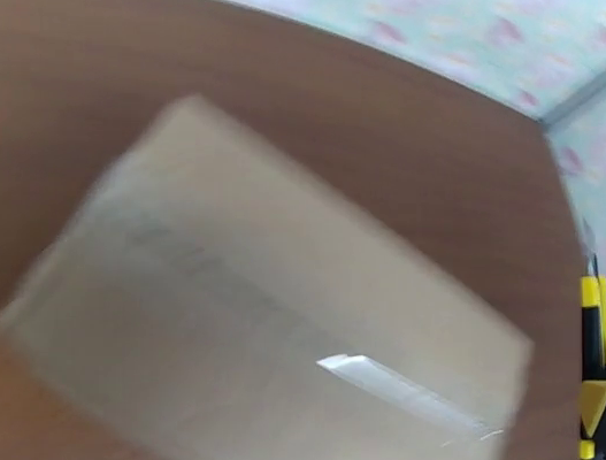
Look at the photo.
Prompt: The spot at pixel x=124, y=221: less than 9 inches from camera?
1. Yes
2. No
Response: 1.

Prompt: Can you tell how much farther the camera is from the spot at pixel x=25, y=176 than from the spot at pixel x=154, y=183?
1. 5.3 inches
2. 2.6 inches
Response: 1.

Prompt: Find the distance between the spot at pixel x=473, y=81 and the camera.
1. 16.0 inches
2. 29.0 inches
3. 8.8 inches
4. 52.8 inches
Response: 2.

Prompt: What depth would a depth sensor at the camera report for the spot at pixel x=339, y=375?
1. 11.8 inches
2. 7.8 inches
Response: 2.

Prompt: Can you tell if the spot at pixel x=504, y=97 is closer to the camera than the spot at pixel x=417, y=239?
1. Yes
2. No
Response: 2.

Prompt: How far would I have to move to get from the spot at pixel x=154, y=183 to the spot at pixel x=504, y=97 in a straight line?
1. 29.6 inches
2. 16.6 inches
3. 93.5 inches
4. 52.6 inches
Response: 1.

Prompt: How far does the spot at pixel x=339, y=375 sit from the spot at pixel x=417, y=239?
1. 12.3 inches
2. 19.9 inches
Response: 1.

